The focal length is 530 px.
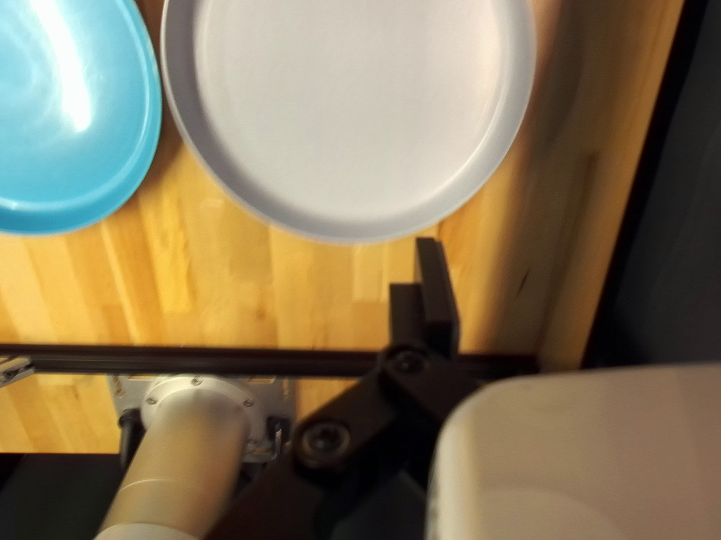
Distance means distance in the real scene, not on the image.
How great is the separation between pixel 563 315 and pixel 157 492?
0.378m

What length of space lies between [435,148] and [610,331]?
29.7 cm

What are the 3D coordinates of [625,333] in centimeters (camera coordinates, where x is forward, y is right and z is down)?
(55.4, 28.0, 6.7)

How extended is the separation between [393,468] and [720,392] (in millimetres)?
58

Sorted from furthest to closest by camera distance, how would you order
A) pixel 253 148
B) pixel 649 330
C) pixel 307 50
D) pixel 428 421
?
pixel 649 330
pixel 253 148
pixel 307 50
pixel 428 421

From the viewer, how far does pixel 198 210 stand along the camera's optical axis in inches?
17.49

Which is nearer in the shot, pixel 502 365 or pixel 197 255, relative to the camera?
pixel 197 255

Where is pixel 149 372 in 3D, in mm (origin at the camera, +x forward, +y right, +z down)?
(521, -203, 99)

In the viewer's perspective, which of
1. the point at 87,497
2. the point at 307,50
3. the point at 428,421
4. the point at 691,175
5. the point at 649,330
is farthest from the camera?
the point at 87,497

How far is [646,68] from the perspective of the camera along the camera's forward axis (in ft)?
1.237

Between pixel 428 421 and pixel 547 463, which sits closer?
pixel 547 463

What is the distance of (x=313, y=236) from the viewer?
0.424m

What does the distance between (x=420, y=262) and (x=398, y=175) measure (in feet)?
0.988

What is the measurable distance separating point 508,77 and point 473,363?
26.8cm

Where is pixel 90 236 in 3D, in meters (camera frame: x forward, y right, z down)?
(0.460, -0.230, -0.029)

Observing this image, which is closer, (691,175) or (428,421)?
(428,421)

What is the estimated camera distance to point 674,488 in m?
0.062

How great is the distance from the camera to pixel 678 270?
0.486 m

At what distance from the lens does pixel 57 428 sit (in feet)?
1.914

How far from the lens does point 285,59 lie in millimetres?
377

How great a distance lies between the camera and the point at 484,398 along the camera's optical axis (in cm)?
7.7

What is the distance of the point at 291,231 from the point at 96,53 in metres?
0.184

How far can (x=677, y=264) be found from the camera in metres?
0.485
